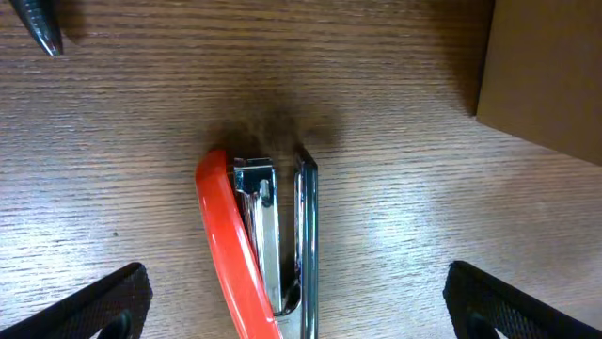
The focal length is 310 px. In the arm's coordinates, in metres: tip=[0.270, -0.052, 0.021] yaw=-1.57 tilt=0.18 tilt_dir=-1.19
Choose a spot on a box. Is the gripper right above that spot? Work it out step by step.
Box: at (546, 75)
Where the gripper would land: (288, 230)
Gap right in the image ~ 0.078 m
Gap up in the image ~ 0.059 m
Image right, in the arm's axes = (cos(yaw), sin(yaw)) = (cos(-1.57), sin(-1.57)) = (0.001, -1.000)
Image up, in the arm's axes = (-sin(yaw), cos(yaw)) = (1.000, 0.001)
Move = gap right * image right + gap up * image up = 0.078 * (0.001, -1.000) + 0.059 * (1.000, 0.001) = (0.059, -0.078) m
Target = tip + move = (0.270, -0.052) + (0.059, -0.078) = (0.329, -0.130) m
Distance to move = sqrt(0.059**2 + (-0.078)**2) = 0.098 m
Lined up (within 0.02 m)? 0.098 >= 0.02, so no
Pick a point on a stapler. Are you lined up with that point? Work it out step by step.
Stapler: at (254, 254)
Where the gripper would land: (288, 230)
Gap right in the image ~ -0.014 m
Gap up in the image ~ -0.004 m
Image right, in the arm's axes = (cos(yaw), sin(yaw)) = (cos(-1.57), sin(-1.57)) = (0.001, -1.000)
Image up, in the arm's axes = (-sin(yaw), cos(yaw)) = (1.000, 0.001)
Move = gap right * image right + gap up * image up = -0.014 * (0.001, -1.000) + (-0.004) * (1.000, 0.001) = (-0.004, 0.014) m
Target = tip + move = (0.270, -0.052) + (-0.004, 0.014) = (0.266, -0.038) m
Distance to move = sqrt((-0.004)**2 + 0.014**2) = 0.015 m
Lined up (within 0.02 m)? 0.015 < 0.02, so yes
